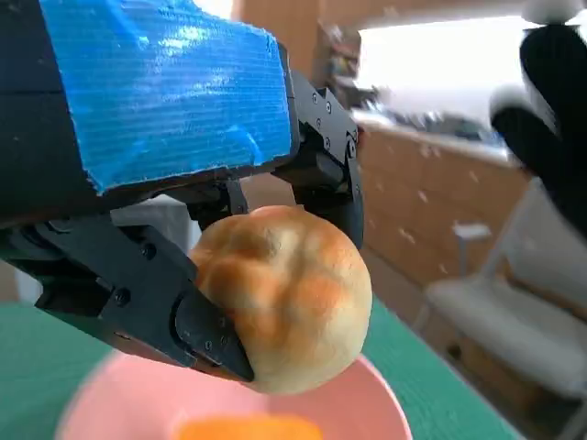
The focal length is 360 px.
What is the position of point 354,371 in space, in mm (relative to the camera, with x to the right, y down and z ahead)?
(46, 110, 263)

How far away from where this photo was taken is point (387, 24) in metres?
2.35

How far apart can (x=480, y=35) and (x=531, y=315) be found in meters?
1.48

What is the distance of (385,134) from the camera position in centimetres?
219.1

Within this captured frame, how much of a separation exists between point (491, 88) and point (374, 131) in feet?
2.24

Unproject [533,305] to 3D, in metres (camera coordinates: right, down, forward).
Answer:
(0.815, 0.282, 1.204)

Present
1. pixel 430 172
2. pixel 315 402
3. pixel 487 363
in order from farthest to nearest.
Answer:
pixel 430 172, pixel 487 363, pixel 315 402

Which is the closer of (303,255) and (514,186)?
(303,255)

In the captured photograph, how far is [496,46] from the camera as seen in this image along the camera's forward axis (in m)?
1.79

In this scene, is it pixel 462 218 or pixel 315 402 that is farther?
pixel 462 218

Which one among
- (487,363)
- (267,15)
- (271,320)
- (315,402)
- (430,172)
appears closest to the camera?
(271,320)

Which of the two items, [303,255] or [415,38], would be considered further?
[415,38]

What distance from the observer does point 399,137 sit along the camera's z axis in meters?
2.08

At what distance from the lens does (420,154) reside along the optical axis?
1.94m

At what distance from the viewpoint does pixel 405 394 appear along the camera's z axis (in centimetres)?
36.8

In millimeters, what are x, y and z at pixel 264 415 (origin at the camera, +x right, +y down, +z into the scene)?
(-22, 150, 278)

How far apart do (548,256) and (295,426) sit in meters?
1.32

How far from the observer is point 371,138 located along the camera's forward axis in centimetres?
231.8

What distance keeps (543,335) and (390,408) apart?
105.6 centimetres

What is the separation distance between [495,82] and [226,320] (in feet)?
7.04

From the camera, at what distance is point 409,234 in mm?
1996

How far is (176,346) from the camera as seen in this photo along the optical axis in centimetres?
8.5

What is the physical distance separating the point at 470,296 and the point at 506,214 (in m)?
0.51
